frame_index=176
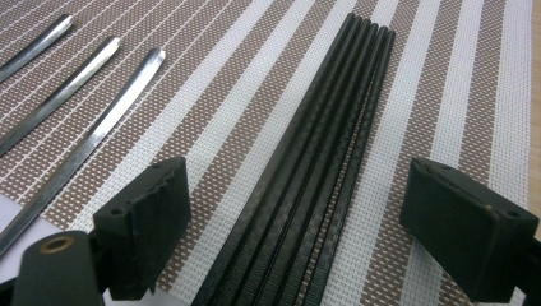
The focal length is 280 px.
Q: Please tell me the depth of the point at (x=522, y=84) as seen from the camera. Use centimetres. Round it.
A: 13 cm.
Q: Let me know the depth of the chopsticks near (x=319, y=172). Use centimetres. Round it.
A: 11 cm.
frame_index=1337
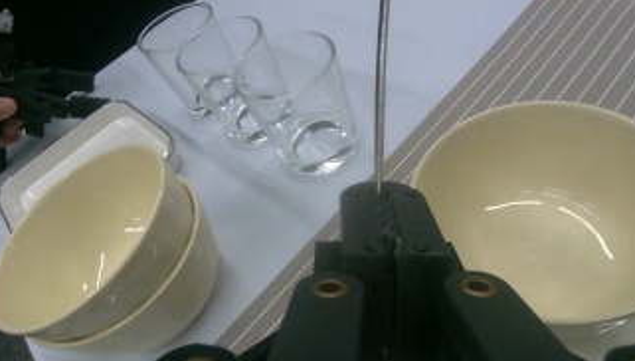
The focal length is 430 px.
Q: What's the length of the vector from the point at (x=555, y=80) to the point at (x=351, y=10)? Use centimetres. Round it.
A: 24 cm.
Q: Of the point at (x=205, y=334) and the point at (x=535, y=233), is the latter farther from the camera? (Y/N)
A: N.
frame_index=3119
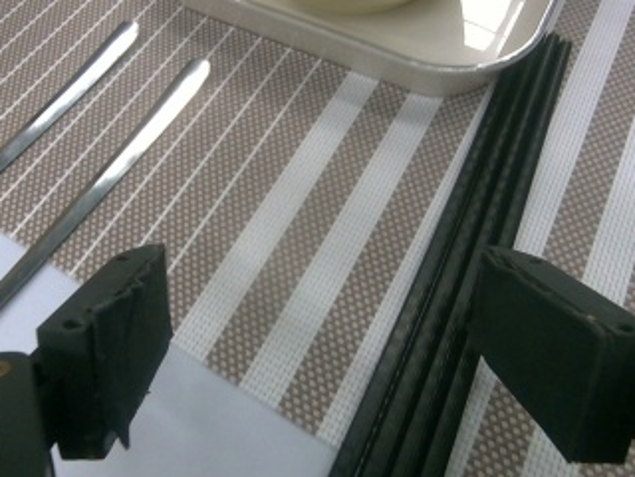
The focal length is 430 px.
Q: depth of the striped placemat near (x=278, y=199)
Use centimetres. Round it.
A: 13 cm.
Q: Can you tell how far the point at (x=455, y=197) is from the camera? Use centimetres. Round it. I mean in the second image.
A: 24 cm.
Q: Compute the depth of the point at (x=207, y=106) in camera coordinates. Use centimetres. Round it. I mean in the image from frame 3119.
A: 15 cm.
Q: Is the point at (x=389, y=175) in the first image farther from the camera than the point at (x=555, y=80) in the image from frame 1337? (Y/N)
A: N.
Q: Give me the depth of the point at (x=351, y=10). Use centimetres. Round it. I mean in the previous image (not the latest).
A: 47 cm.
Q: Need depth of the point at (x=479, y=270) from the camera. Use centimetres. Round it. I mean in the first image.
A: 6 cm.
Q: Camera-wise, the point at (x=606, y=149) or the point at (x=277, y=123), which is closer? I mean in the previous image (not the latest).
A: The point at (x=606, y=149).
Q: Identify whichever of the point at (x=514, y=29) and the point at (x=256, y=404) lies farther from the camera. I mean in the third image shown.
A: The point at (x=514, y=29).
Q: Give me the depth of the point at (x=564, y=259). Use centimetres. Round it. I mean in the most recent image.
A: 13 cm.
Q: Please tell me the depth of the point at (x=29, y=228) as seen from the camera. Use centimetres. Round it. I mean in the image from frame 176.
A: 10 cm.
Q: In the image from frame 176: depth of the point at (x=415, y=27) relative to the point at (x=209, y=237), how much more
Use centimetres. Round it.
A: 6 cm.
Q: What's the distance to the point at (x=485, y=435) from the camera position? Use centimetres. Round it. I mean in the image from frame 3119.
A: 11 cm.
